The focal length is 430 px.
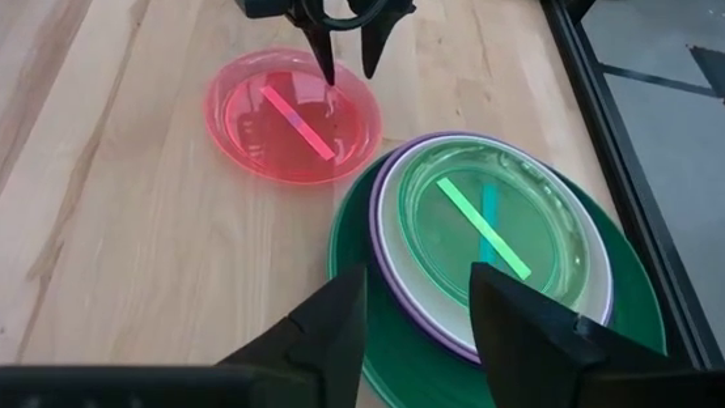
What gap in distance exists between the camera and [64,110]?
33.7 centimetres

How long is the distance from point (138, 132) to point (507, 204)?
11.92 inches

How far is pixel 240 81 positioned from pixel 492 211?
0.254 meters

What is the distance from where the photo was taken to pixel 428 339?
0.824 ft

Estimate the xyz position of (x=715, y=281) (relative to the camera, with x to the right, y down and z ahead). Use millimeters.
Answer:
(1372, 302, 1578)

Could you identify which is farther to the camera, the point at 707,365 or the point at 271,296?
the point at 707,365

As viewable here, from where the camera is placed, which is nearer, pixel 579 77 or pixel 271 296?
pixel 271 296

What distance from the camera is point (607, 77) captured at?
2101mm

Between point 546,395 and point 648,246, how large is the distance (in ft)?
1.336

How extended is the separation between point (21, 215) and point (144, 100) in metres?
0.127

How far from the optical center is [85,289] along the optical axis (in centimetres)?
27.5

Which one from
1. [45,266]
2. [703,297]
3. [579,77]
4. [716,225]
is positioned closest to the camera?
[45,266]

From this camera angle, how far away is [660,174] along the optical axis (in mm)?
1818

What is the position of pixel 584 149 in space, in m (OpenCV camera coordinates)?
(0.247, -0.061, 0.460)

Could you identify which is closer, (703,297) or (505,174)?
(505,174)

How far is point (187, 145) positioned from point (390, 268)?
0.200 metres

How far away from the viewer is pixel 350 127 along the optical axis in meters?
0.396

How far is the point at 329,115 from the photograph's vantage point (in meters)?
0.398

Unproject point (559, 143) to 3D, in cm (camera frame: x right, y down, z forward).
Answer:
(21.7, -6.7, 45.6)

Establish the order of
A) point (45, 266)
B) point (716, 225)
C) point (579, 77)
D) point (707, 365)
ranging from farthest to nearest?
point (716, 225) → point (579, 77) → point (707, 365) → point (45, 266)

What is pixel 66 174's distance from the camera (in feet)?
1.020

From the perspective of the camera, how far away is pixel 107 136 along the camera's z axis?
0.334 m

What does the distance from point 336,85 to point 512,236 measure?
0.222 metres
